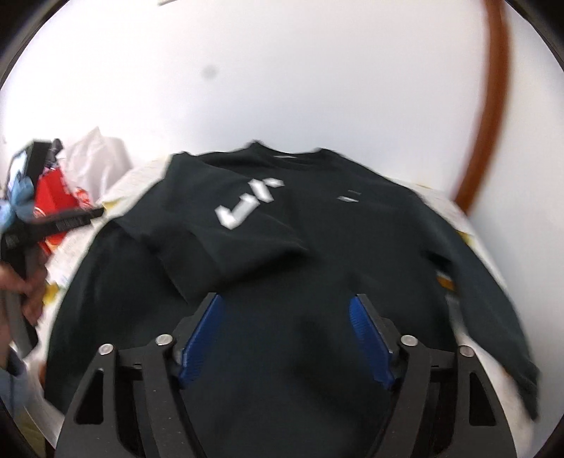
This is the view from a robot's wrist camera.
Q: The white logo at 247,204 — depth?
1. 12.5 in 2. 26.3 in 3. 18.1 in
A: 1. 12.5 in
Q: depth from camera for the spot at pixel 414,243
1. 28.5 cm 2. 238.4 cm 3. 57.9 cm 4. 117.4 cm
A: 1. 28.5 cm
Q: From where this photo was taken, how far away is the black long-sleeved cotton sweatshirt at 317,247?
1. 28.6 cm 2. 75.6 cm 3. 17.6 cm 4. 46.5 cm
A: 1. 28.6 cm
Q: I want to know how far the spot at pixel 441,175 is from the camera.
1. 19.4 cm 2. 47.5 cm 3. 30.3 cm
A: 2. 47.5 cm
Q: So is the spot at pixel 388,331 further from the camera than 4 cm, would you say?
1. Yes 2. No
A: 1. Yes
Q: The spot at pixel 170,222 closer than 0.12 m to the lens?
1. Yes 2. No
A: 2. No
